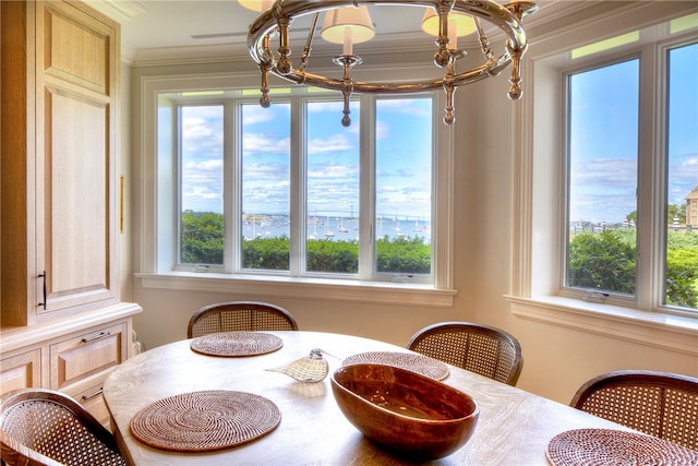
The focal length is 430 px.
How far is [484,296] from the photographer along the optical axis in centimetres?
265

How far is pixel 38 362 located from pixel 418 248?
2.17m

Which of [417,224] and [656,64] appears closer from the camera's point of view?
[656,64]

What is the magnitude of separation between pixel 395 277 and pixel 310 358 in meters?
1.52

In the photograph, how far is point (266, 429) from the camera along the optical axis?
106cm

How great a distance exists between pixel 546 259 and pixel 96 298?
8.26ft

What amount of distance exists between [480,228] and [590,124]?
2.75ft

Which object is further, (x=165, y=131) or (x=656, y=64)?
(x=165, y=131)

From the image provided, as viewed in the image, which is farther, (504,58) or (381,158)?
(381,158)

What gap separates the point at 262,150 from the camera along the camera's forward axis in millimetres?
3217

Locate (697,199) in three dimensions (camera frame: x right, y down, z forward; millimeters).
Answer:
(1634, -159, 1995)

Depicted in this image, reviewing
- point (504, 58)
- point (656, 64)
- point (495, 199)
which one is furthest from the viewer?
point (495, 199)

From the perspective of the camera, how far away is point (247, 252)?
324 cm

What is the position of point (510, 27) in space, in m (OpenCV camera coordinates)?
(0.41, -0.51, 1.07)

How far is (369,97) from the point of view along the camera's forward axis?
297cm

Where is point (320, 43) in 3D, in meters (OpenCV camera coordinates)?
(-0.19, -1.26, 2.83)

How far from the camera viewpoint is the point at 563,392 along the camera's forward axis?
7.47 ft

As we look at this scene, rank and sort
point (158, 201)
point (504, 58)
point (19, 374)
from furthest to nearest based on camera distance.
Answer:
point (158, 201) > point (19, 374) > point (504, 58)

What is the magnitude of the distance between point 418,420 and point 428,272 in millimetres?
2046

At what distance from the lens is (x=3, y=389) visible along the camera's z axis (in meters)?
1.70

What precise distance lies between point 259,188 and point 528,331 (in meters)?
2.08

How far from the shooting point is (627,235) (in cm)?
225

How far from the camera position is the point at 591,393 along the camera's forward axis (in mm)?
1322
